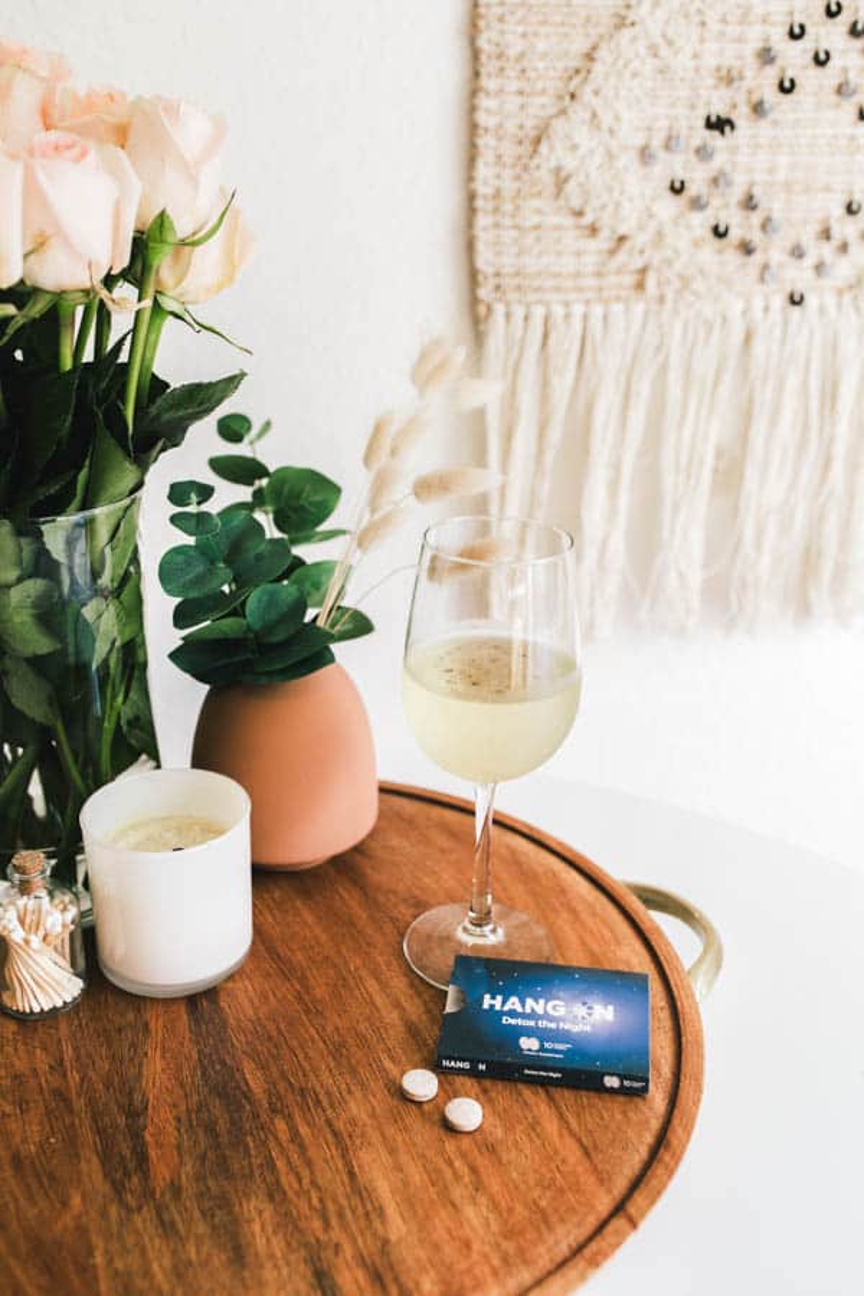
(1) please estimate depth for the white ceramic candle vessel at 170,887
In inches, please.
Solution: ~32.0 in
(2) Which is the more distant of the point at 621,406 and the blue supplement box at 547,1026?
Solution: the point at 621,406
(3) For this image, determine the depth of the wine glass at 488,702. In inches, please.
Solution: ~32.5 in
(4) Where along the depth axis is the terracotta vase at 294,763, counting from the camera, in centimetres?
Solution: ~91.3 cm
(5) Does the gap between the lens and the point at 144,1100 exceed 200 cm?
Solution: no
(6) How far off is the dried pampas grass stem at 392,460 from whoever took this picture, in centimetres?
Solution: ~89.5 cm
